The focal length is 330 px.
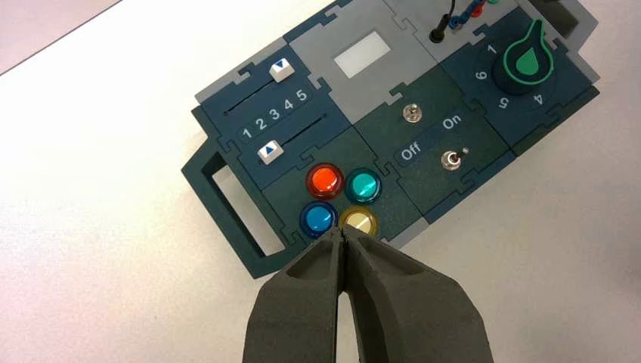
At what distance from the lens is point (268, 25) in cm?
38.7

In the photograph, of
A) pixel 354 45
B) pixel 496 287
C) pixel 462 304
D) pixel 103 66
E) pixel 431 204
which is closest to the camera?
pixel 462 304

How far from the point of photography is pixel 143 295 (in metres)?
0.34

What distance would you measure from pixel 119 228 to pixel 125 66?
0.19m

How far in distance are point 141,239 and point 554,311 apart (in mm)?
442

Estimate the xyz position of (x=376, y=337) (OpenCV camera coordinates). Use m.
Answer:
(0.018, 0.049, 0.104)

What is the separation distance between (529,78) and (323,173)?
7.48 inches

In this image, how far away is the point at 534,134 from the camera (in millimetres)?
283

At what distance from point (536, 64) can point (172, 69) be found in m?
0.37

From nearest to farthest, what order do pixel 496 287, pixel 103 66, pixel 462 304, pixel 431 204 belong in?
pixel 462 304, pixel 431 204, pixel 496 287, pixel 103 66

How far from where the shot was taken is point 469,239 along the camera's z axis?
1.141 ft

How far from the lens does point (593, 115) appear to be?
364 millimetres

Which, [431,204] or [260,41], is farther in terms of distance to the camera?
[260,41]

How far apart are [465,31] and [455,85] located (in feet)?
0.18

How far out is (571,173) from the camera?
355mm

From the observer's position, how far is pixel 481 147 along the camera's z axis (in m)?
0.28

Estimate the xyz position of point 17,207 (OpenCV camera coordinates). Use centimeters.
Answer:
(-33.3, 2.6, 35.8)

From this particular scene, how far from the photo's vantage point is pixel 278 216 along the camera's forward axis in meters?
0.28

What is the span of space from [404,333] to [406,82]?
26.3 centimetres

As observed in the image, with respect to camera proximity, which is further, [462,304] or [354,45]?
[354,45]

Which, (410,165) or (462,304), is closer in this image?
(462,304)

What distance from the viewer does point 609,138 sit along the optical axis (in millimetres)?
360

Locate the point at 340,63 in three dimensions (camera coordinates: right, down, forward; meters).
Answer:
(0.019, -0.110, 0.298)
